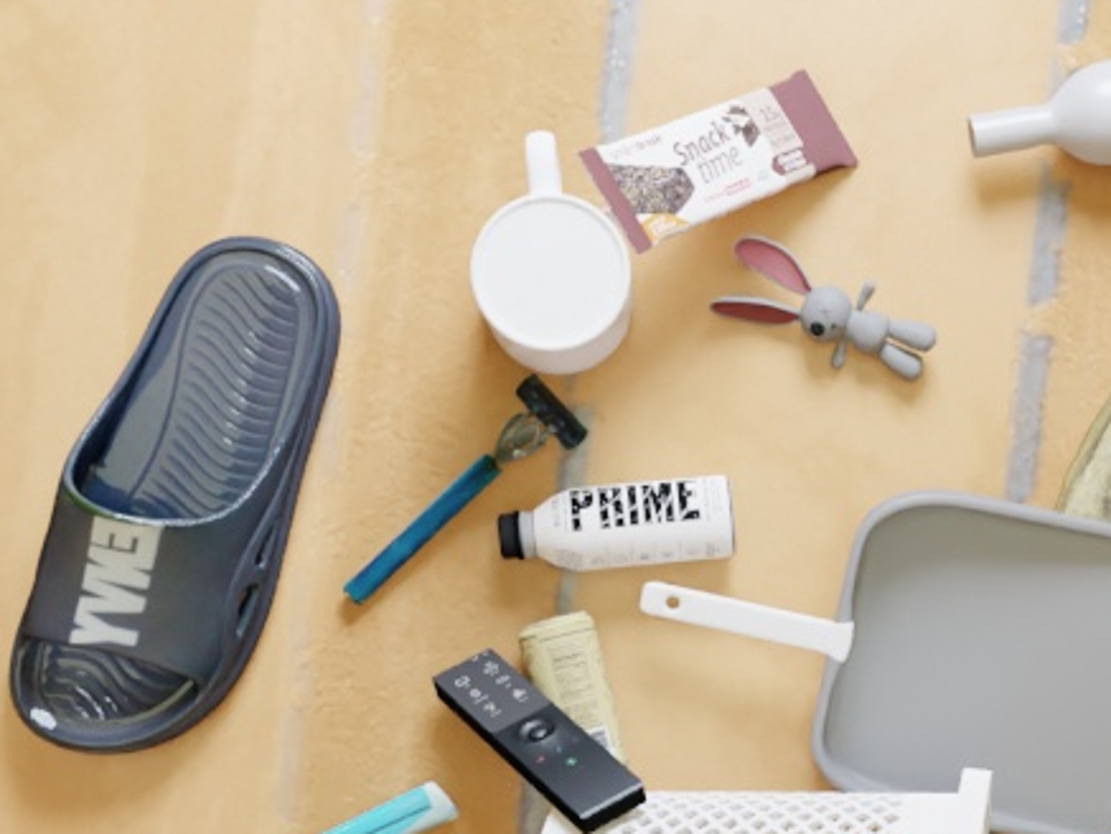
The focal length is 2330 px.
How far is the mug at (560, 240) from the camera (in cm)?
112.8
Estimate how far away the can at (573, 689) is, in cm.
115.3
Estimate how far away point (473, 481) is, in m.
1.15
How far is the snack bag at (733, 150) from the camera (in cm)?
113.5
